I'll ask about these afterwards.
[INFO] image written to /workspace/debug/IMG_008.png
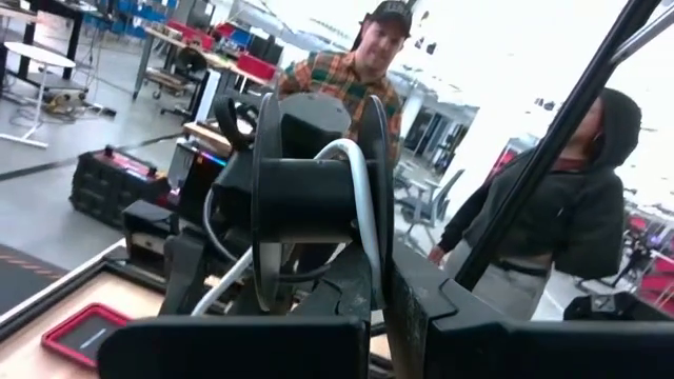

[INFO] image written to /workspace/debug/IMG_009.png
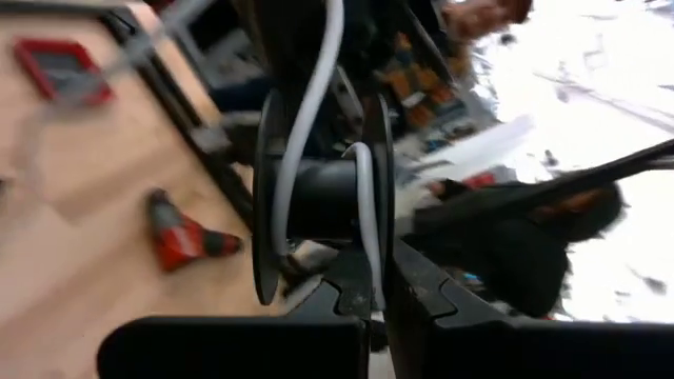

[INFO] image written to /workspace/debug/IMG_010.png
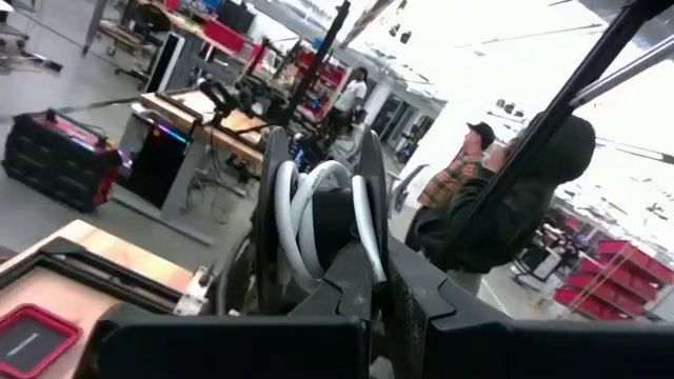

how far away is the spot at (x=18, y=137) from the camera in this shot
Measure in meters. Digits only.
1.982
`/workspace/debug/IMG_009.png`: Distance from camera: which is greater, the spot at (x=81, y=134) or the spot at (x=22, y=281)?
spot at (x=81, y=134)
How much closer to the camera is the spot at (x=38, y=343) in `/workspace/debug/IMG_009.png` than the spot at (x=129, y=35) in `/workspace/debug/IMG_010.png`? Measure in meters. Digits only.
4.464
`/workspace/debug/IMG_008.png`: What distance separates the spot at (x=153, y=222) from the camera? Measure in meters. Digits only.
0.239
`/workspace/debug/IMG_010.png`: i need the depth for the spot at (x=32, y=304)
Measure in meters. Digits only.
0.623
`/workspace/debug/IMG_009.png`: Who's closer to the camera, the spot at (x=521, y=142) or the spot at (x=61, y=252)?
spot at (x=61, y=252)
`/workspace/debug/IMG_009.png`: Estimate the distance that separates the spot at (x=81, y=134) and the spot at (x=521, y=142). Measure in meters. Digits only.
4.835
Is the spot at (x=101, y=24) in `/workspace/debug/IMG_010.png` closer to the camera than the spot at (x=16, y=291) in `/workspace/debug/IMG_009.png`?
no
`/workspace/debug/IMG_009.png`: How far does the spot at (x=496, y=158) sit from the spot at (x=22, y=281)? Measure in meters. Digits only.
4.869
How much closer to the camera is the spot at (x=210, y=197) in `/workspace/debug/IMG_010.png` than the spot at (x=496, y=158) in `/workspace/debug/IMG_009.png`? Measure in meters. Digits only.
1.407
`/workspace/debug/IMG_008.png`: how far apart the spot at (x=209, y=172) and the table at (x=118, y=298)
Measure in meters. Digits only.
1.960
